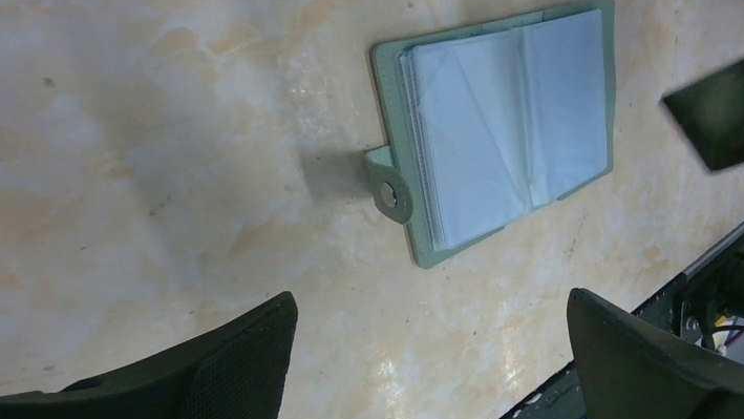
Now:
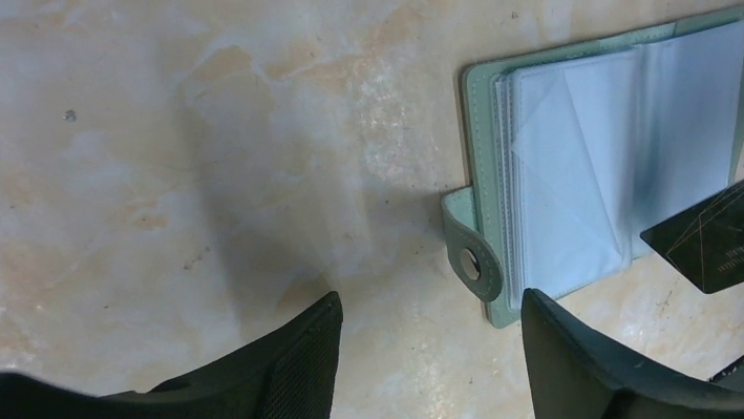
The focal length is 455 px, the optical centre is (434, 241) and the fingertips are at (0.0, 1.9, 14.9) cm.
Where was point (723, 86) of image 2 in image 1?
[590, 62]
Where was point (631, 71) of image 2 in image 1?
[509, 48]
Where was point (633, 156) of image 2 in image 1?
[522, 119]
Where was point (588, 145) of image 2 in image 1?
[481, 108]
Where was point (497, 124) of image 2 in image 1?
[405, 91]
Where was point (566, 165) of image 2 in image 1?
[465, 124]
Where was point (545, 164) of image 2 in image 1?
[447, 123]
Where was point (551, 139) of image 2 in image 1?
[450, 102]
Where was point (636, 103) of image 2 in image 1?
[518, 74]
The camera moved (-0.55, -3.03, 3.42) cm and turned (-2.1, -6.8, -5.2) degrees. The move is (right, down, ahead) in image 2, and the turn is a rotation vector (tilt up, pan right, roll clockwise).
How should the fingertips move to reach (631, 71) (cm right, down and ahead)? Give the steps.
In image 1: (509, 48)
Lens distortion: small
Without the rotation = (509, 48) rotated by (2.1, 6.8, 5.2) degrees = (587, 32)
Shift in x = 587 − 631 = -44 px
Pixels from centre = 587 − 434 = 153 px
Depth = (focal length × move right − pixels from centre × move ahead) / shift = (455 × (-0.55) − 153 × 3.42) / (-44) = (-250.25 − 523.26) / (-44) = -773.51 / (-44) = 17.6 cm
Right of the camera = (x − centre x) × depth / focal length = (631 − 434) × 17.6 / 455 = 7.6 cm
Down from the camera = (y − centre y) × depth / focal length = (71 − 241) × 17.6 / 455 = -6.6 cm
From the fingertips = (right, down, depth) − fingertips = (7.6, -6.6, 17.6) − (0.0, 1.9, 14.9) = (7.6, -8.5, 2.7) cm
Is that point where the fingertips would close? no
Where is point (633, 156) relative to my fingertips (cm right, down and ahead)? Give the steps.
In image 1: (522, 119)
Lens distortion: small
Without the rotation = (522, 119) rotated by (2.1, 6.8, 5.2) degrees = (593, 108)
Shift in y = 108 − 156 = -48 px
Pixels from centre = 108 − 241 = -133 px
Depth = (focal length × move down − pixels from centre × move ahead) / shift = (455 × (-3.03) − (-133) × 3.42) / (-48) = (-1378.65 − (-454.86)) / (-48) = -923.79 / (-48) = 19.2 cm
Right of the camera = (x − centre x) × depth / focal length = (633 − 434) × 19.2 / 455 = 8.4 cm
Down from the camera = (y − centre y) × depth / focal length = (156 − 241) × 19.2 / 455 = -3.6 cm
From the fingertips = (right, down, depth) − fingertips = (8.4, -3.6, 19.2) − (0.0, 1.9, 14.9) = (8.4, -5.5, 4.3) cm
Is that point where the fingertips would close? no
